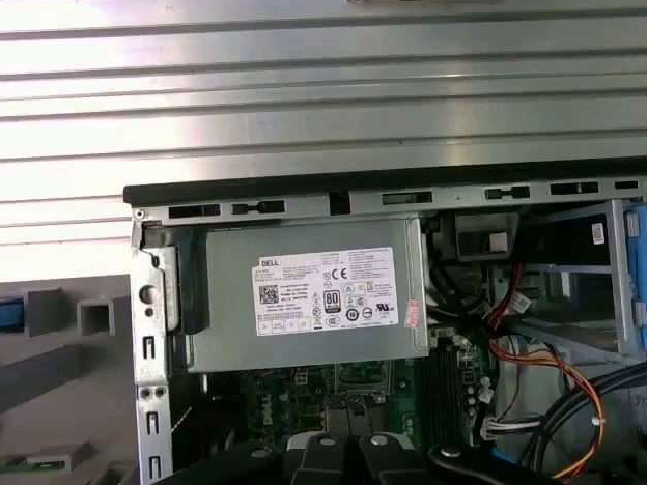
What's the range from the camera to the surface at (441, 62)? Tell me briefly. Around 0.39 meters.
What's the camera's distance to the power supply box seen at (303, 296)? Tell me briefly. 0.22 meters.
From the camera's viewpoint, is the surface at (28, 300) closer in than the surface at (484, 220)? No
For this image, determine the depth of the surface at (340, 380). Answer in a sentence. That's 0.35 meters.
